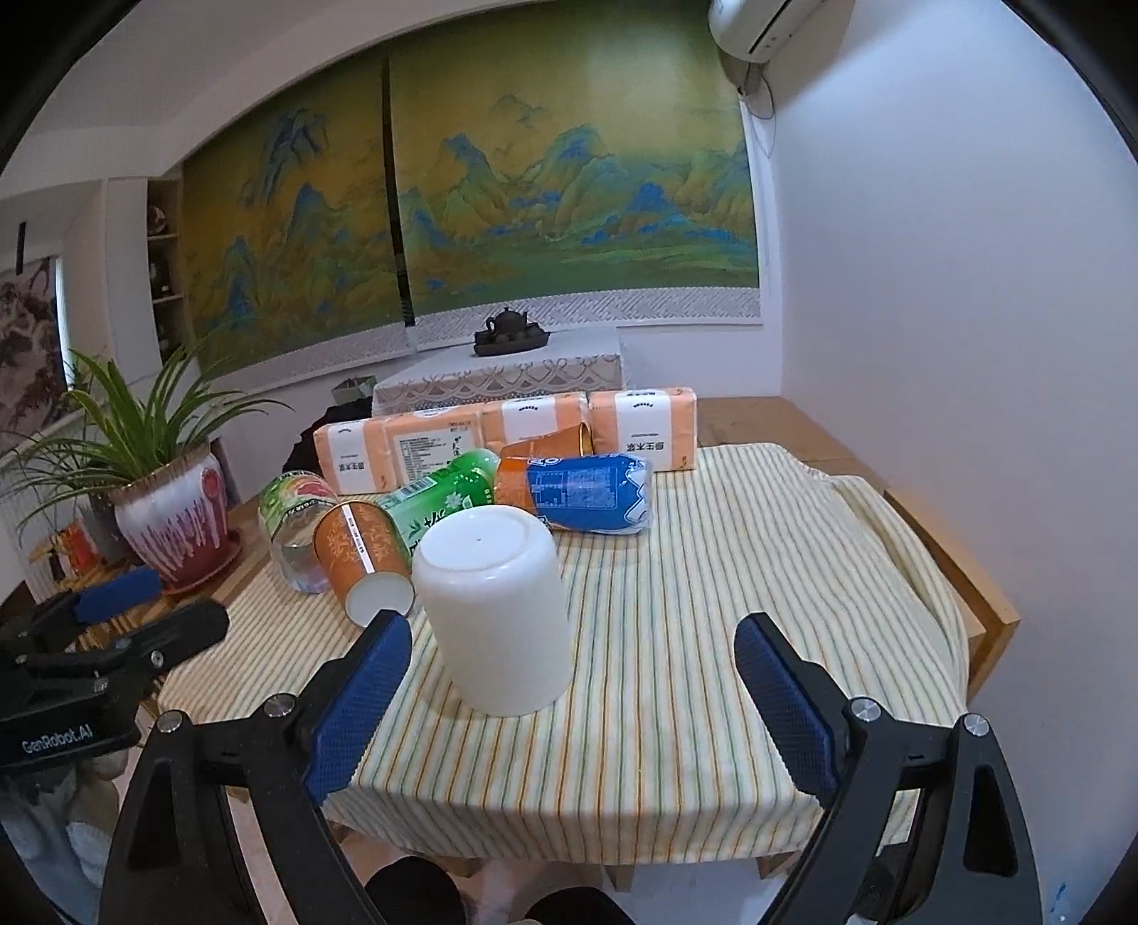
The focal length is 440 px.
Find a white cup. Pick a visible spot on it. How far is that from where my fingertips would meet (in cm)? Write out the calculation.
Where the fingertips would meet: at (575, 614), depth: about 12.9 cm
White cup: at (497, 611), depth: about 18.7 cm
Ahead = object depth - fingertip depth = 18.7 - 12.9 = 5.8 cm
Right of the fingertips: about -3.4 cm
Down from the fingertips: about 1.5 cm
Total distance = sqrt(ahead^2 + right^2 + down^2) = sqrt(5.8^2 + (-3.4)^2 + 1.5^2) = 6.9 cm
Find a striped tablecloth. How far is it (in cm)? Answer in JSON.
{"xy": [747, 583], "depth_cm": 29.6}
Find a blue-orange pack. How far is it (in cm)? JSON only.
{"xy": [584, 490], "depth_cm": 34.2}
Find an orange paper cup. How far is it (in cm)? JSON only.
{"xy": [358, 548], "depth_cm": 27.8}
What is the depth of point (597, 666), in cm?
24.6
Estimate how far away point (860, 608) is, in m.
0.246
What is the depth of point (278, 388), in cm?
186.8
